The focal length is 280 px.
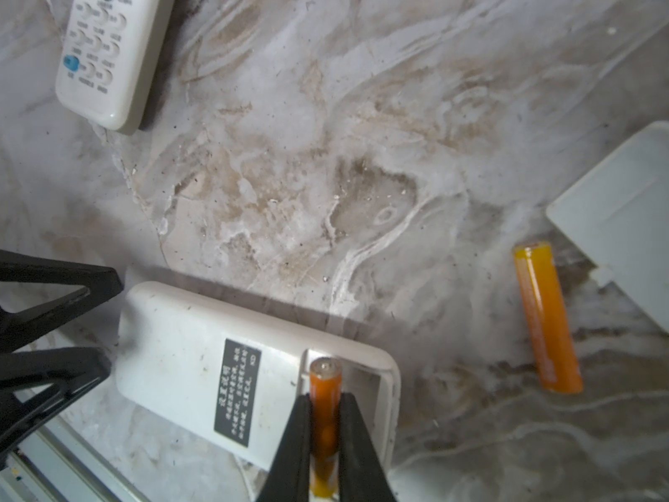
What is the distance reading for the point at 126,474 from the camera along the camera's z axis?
6.16 inches

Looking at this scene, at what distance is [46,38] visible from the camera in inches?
6.76

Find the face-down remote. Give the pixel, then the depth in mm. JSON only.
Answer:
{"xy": [190, 347], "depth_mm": 118}

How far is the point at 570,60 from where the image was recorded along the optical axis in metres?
0.09

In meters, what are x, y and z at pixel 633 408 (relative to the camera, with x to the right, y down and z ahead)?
(0.091, 0.045, 0.089)

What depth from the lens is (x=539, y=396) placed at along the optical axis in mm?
96

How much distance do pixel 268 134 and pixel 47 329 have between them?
0.504ft

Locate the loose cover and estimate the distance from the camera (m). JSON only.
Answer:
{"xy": [651, 226], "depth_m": 0.086}

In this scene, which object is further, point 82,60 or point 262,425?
point 82,60

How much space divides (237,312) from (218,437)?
4.8cm

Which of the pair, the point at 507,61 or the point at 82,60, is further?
the point at 82,60

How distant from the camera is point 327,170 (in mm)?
117

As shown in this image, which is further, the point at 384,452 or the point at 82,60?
the point at 82,60

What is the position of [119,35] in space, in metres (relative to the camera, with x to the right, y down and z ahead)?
(-0.096, -0.090, 0.121)

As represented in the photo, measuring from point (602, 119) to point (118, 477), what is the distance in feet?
0.89

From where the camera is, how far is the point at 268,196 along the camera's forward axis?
4.95 inches

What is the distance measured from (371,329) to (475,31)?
10.8 centimetres

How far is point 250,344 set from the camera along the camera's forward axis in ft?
0.36

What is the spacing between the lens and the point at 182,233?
0.462ft
